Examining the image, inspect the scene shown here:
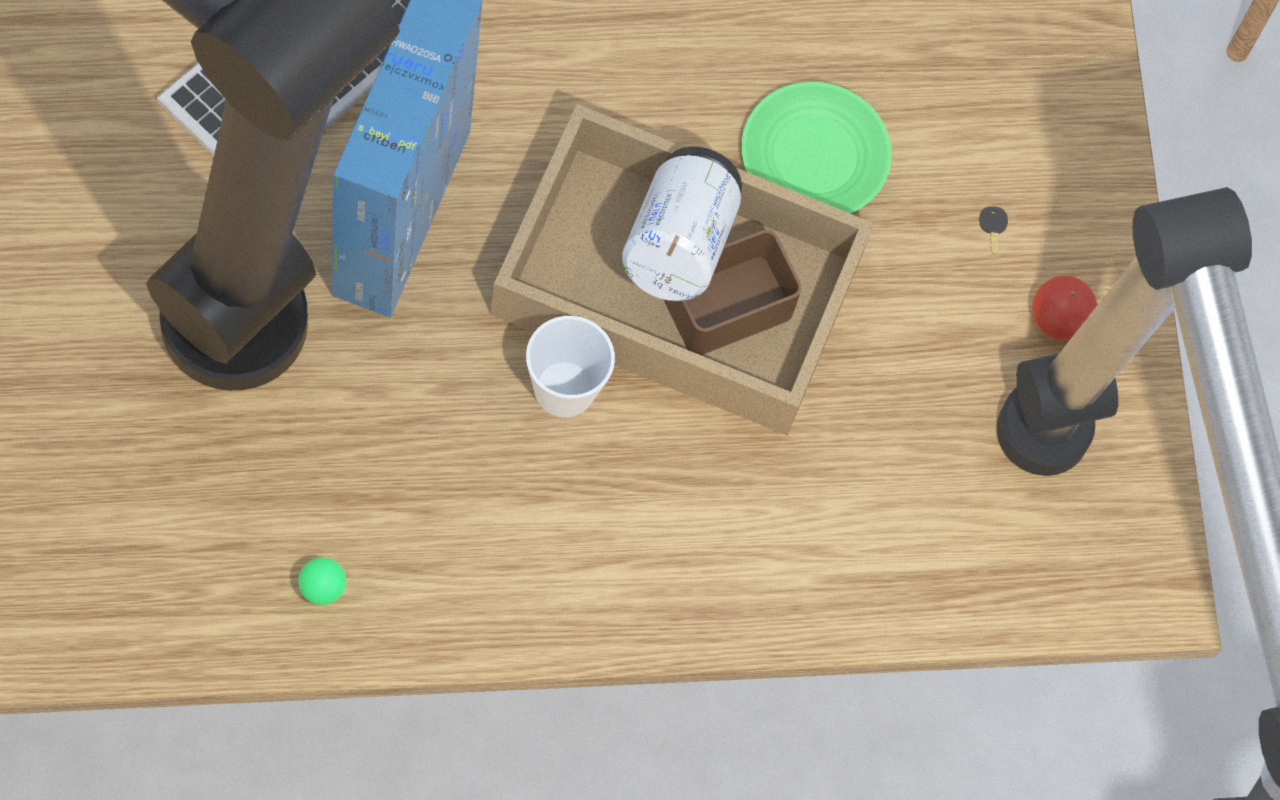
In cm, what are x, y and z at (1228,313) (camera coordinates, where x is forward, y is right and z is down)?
(263.6, 45.9, -6.8)

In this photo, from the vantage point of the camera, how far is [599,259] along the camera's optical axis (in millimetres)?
3185

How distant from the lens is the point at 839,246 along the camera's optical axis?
3189 millimetres

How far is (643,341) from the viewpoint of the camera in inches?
121.31

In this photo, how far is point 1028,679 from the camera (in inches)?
153.25

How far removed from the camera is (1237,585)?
12.980 feet

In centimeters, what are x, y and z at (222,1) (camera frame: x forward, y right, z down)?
(244.3, -30.2, -28.8)

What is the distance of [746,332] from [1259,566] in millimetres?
657

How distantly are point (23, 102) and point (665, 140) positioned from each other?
1.999ft

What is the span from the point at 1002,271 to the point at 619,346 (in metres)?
0.389

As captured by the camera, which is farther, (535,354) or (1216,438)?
(535,354)

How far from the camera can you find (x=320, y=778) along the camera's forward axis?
3778 millimetres

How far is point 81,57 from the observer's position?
10.552 ft

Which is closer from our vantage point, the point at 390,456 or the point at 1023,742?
the point at 390,456

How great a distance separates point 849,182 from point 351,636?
2.146ft

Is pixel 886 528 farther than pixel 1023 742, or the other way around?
pixel 1023 742

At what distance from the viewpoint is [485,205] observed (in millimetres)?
3198
